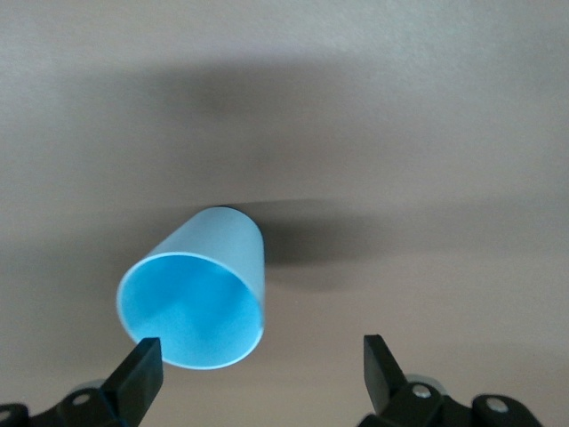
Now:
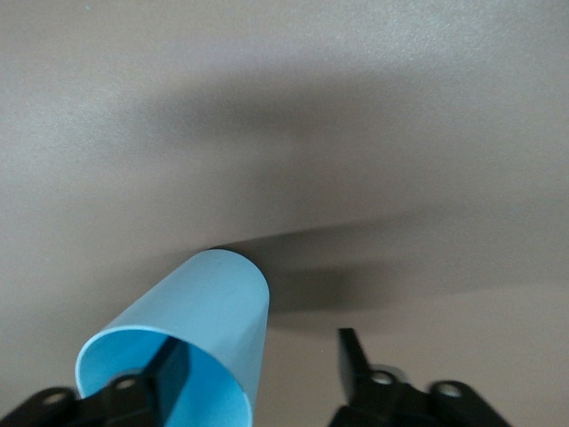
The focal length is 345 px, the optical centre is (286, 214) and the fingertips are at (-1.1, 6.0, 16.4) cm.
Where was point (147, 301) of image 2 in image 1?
[180, 237]
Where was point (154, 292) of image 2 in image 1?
[182, 232]
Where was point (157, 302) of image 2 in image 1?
[192, 238]
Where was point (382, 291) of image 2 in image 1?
[353, 255]
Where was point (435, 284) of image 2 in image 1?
[393, 252]
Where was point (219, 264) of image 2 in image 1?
[231, 217]
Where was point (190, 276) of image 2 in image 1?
[209, 224]
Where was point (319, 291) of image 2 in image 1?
[303, 250]
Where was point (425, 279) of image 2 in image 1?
[386, 248]
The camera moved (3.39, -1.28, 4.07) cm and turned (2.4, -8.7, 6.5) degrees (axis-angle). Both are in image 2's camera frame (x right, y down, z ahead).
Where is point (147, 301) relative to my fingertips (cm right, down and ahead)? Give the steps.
In image 1: (180, 237)
Lens distortion: small
Without the rotation = (180, 237) rotated by (-2.4, 8.7, -6.5) degrees = (239, 259)
Disparity in x = 239 - 147 = 92 px
Pixels from centre = 239 - 286 = -47 px
Depth = (focal length * move right - pixels from centre * move ahead) / disparity = (345 * 3.39 - (-47) * 4.07) / 92 = (1169.55 - (-191.29)) / 92 = 1360.84 / 92 = 14.8 cm
Right of the camera = (x - centre x) * depth / focal length = (147 - 286) * 14.8 / 345 = -6.0 cm
Down from the camera = (y - centre y) * depth / focal length = (301 - 214) * 14.8 / 345 = 3.7 cm
From the fingertips = (right, down, depth) - fingertips = (-6.0, 3.7, 14.8) - (-1.1, 6.0, 16.4) = (-4.9, -2.3, -1.6) cm
Would closing now pinch that exact spot? no
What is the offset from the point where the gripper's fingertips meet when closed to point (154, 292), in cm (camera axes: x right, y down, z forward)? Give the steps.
In image 1: (182, 232)
Lens distortion: small
Without the rotation = (182, 232) rotated by (-2.4, 8.7, -6.5) degrees = (240, 254)
Disparity in x = 240 - 154 = 86 px
Pixels from centre = 240 - 286 = -46 px
Depth = (focal length * move right - pixels from centre * move ahead) / disparity = (345 * 3.39 - (-46) * 4.07) / 86 = (1169.55 - (-187.22)) / 86 = 1356.77 / 86 = 15.8 cm
Right of the camera = (x - centre x) * depth / focal length = (154 - 286) * 15.8 / 345 = -6.0 cm
Down from the camera = (y - centre y) * depth / focal length = (292 - 214) * 15.8 / 345 = 3.6 cm
From the fingertips = (right, down, depth) - fingertips = (-6.0, 3.6, 15.8) - (-1.1, 6.0, 16.4) = (-4.9, -2.4, -0.6) cm
Would closing now pinch that exact spot? no
